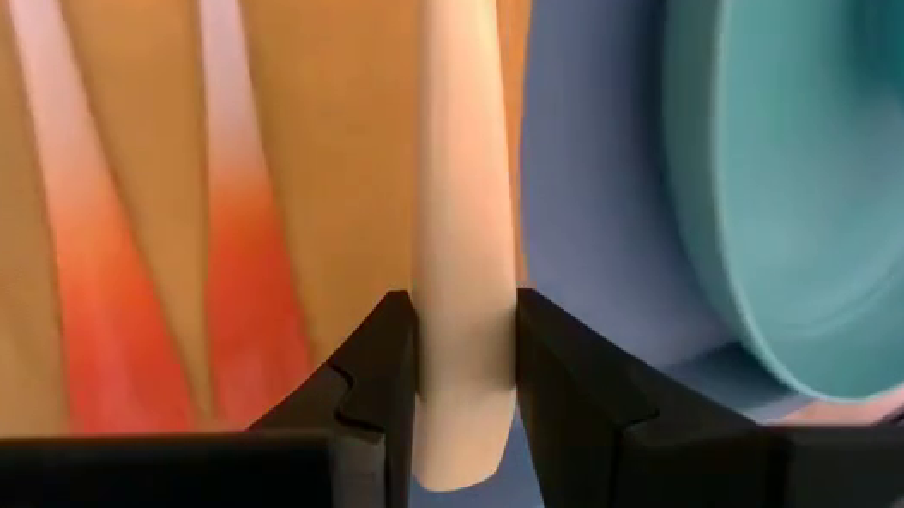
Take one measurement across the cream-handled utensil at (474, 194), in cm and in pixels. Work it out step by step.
Physical size ≈ 1.5 cm
Endpoints: (419, 194), (512, 194)
Apparent size = 512 - 419 = 93 px
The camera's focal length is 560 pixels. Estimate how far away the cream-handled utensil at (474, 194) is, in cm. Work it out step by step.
Distance from the camera = focal length * physical size / apparent size = 560 * 1.5 / 93 = 9.0 cm
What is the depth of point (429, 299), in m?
0.090
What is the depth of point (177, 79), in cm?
10.3
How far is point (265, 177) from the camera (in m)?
0.115
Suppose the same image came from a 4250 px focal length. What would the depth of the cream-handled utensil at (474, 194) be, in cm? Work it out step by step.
Distance from the camera = focal length * physical size / apparent size = 4250 * 1.5 / 93 = 68.5 cm
